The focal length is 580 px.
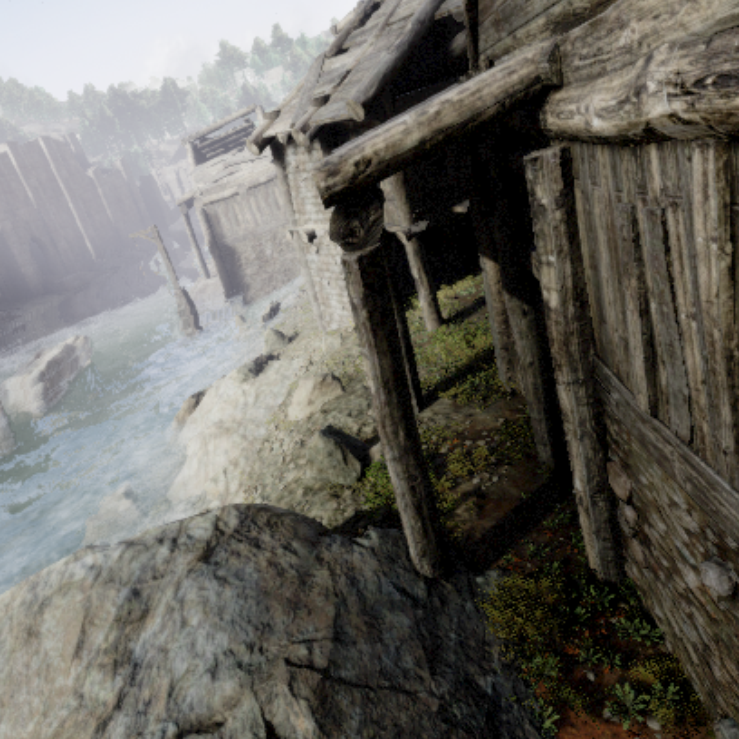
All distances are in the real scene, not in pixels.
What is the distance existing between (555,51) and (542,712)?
587 centimetres

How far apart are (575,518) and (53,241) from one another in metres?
55.4

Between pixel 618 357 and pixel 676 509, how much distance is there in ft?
4.14

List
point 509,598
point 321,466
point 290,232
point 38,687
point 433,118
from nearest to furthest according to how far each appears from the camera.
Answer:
point 433,118
point 38,687
point 509,598
point 321,466
point 290,232

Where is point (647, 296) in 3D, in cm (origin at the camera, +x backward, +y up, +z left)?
(-408, 53, -194)

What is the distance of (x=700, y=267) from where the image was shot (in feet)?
9.90

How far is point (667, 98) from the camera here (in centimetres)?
277

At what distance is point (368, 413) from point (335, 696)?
6.86 meters

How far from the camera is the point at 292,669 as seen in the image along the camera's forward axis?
5.52 metres

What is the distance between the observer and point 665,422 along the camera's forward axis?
14.4 feet

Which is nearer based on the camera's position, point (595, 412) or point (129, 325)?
point (595, 412)

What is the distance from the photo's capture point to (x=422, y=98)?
1313cm

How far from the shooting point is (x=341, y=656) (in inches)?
226

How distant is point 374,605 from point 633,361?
3.77 metres

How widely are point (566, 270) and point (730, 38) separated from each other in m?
3.16

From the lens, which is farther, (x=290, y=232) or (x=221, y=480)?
(x=290, y=232)

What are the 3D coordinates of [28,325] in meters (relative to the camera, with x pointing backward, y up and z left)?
(-42.17, 3.45, 25.33)

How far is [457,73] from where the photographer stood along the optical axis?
1606 centimetres

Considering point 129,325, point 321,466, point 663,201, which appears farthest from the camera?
point 129,325

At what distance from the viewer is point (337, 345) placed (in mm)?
16319

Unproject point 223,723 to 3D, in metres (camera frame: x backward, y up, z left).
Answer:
(-5.15, -2.93, 1.23)

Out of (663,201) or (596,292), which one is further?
(596,292)

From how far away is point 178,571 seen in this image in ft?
21.1
